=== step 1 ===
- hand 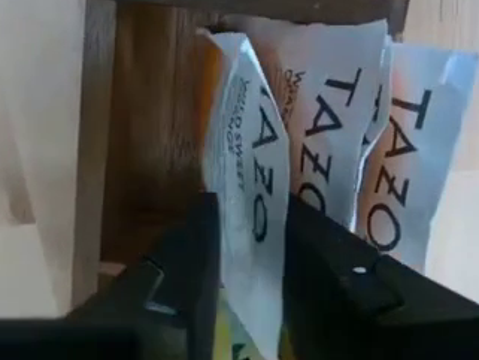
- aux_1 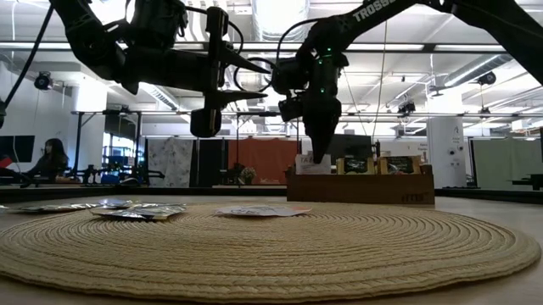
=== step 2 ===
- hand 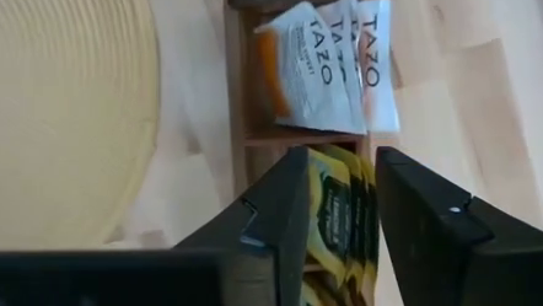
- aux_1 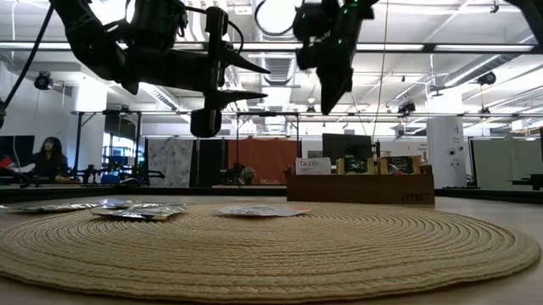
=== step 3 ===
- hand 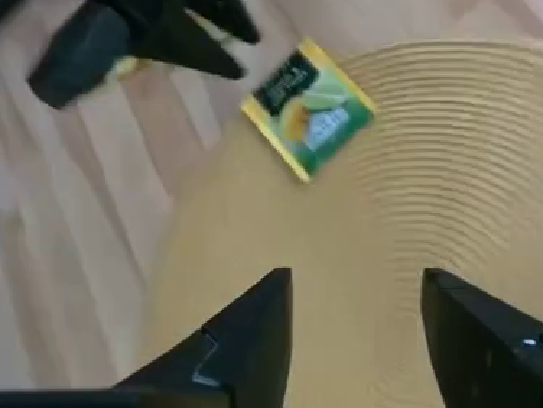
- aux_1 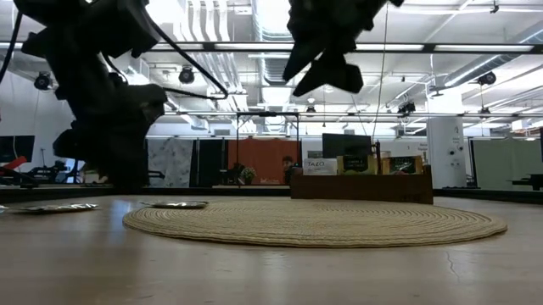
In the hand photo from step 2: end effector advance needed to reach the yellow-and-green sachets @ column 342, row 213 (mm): 73
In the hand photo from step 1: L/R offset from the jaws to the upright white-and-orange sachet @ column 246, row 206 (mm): left 2
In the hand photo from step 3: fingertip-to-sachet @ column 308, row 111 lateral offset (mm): left 19
